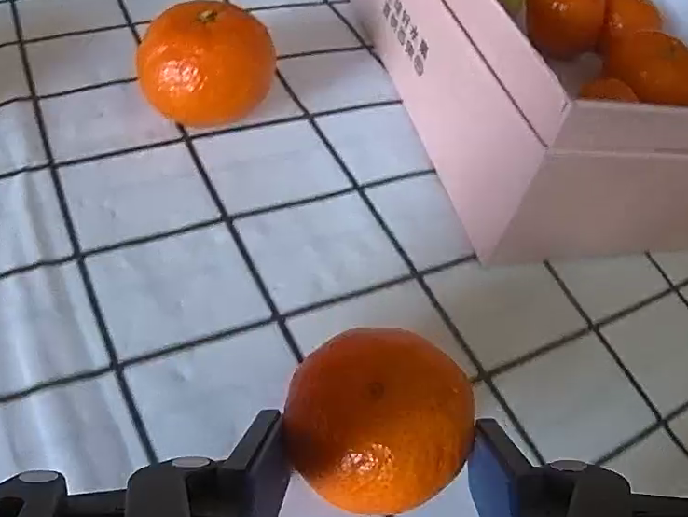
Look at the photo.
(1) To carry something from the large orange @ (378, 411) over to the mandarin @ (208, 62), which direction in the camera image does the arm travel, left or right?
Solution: left
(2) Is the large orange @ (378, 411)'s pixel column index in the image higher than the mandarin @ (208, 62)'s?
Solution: yes
